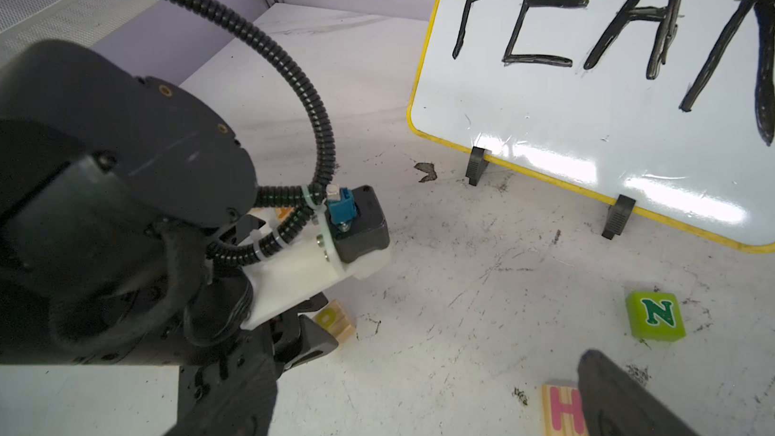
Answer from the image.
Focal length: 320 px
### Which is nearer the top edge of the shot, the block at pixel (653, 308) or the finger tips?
the block at pixel (653, 308)

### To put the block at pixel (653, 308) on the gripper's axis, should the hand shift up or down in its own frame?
down

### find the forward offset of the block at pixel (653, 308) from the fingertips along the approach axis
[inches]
4.6

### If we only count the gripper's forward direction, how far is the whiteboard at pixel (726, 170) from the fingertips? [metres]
0.166

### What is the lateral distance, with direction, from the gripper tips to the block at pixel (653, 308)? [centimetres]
right: 17.4

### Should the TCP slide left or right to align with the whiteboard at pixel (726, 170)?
right

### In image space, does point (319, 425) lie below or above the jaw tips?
below

